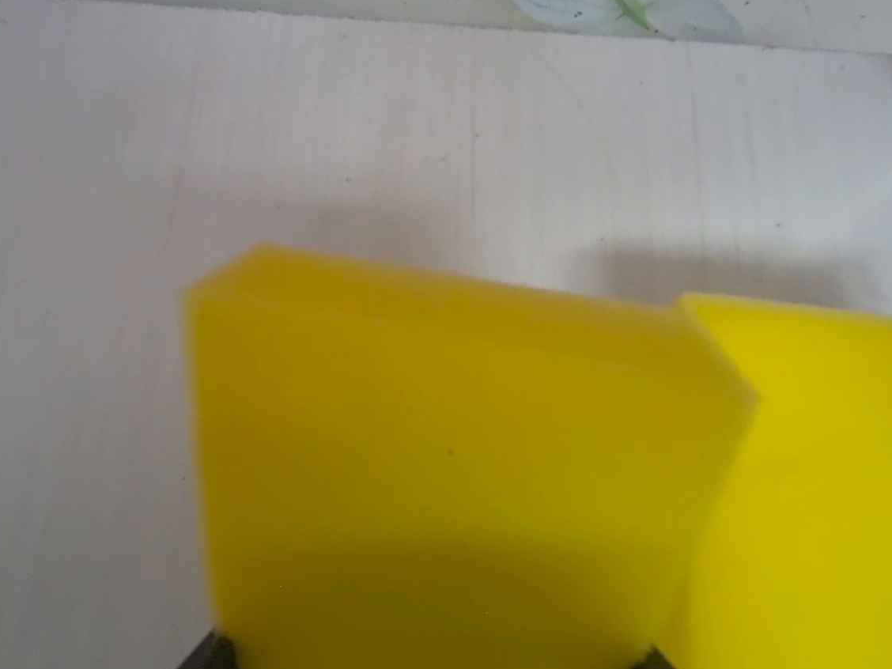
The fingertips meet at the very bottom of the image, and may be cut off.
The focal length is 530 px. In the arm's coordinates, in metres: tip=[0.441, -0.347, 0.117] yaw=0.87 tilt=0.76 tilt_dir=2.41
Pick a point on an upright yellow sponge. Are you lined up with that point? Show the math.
Upright yellow sponge: at (426, 472)
Spot straight below the gripper: (421, 662)
Offset right in the picture ≈ 0.000 m
Offset up in the picture ≈ 0.028 m
Picture right, in the arm's axes = (cos(yaw), sin(yaw)) = (cos(0.87), sin(0.87)) = (0.645, 0.764)
Picture up, in the arm's axes = (-sin(yaw), cos(yaw)) = (-0.764, 0.645)
Move = offset right × picture right + offset up × picture up = 0.000 × (0.645, 0.764) + 0.028 × (-0.764, 0.645) = (-0.021, 0.018) m
New position = tip + move = (0.441, -0.347) + (-0.021, 0.018) = (0.420, -0.329) m
Distance to move = √((-0.021)² + 0.018²) = 0.028 m
Lined up (within 0.02 m)? 0.028 ≥ 0.02, so no
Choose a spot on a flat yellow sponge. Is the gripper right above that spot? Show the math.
Flat yellow sponge: at (860, 520)
Spot straight below the gripper: (421, 662)
Offset right in the picture ≈ 0.089 m
Offset up in the picture ≈ 0.023 m
Picture right, in the arm's axes = (cos(yaw), sin(yaw)) = (cos(0.87), sin(0.87)) = (0.645, 0.764)
Picture up, in the arm's axes = (-sin(yaw), cos(yaw)) = (-0.764, 0.645)
Move = offset right × picture right + offset up × picture up = 0.089 × (0.645, 0.764) + 0.023 × (-0.764, 0.645) = (0.040, 0.083) m
New position = tip + move = (0.441, -0.347) + (0.040, 0.083) = (0.481, -0.264) m
Distance to move = √(0.040² + 0.083²) = 0.092 m
Lined up (within 0.02 m)? 0.092 ≥ 0.02, so no
